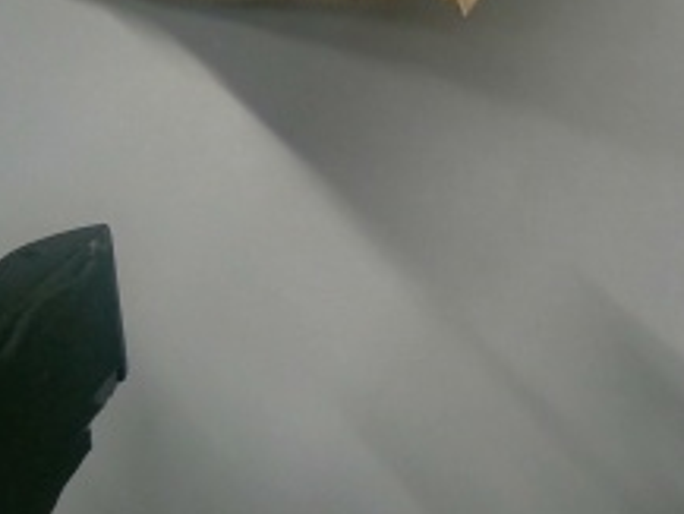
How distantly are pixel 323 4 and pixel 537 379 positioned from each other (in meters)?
0.11

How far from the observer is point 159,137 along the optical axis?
168 millimetres

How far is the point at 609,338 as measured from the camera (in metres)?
0.13

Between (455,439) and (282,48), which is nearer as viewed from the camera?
(455,439)

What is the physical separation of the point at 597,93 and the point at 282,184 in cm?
7.4

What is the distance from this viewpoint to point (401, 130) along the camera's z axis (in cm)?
15.6

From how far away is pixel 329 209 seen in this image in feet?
0.50

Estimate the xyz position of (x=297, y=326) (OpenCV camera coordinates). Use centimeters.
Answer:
(-0.9, 1.4, 14.3)

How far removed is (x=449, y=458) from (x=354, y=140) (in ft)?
0.24

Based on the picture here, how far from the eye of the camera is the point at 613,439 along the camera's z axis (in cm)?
12.3

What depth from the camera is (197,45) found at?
0.581 ft

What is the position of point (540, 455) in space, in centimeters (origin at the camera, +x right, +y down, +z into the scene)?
(3.6, 3.6, 12.5)

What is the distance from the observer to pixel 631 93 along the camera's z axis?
0.15 metres

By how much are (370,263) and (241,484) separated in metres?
0.05

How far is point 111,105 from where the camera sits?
17.5cm

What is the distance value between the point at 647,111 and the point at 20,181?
5.86 inches

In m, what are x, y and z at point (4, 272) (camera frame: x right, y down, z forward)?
(-0.037, 0.002, 0.078)

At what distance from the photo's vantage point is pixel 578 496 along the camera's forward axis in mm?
121

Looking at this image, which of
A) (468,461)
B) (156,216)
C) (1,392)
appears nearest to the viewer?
(1,392)

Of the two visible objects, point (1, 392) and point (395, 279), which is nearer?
point (1, 392)

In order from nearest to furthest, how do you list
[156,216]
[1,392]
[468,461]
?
[1,392]
[468,461]
[156,216]

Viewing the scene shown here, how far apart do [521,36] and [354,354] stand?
8.5cm

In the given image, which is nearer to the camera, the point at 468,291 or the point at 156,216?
the point at 468,291
